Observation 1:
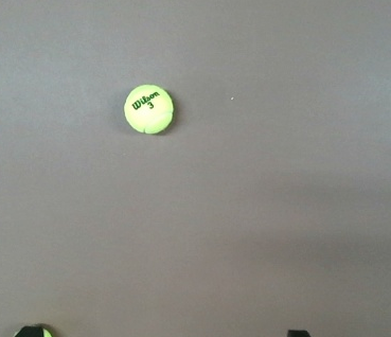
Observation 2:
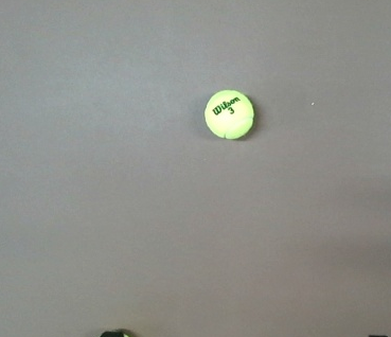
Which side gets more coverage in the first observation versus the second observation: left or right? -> right
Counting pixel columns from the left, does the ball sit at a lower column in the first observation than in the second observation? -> yes
